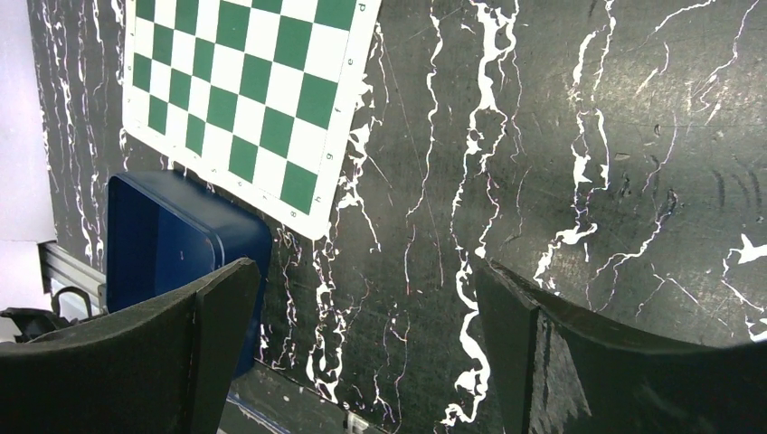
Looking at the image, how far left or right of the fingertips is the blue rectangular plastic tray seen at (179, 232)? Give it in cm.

22.3 cm to the left

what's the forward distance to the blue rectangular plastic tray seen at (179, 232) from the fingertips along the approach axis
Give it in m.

around 0.196 m

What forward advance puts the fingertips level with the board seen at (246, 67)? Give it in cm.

around 24.7 cm

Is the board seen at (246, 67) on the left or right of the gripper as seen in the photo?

left

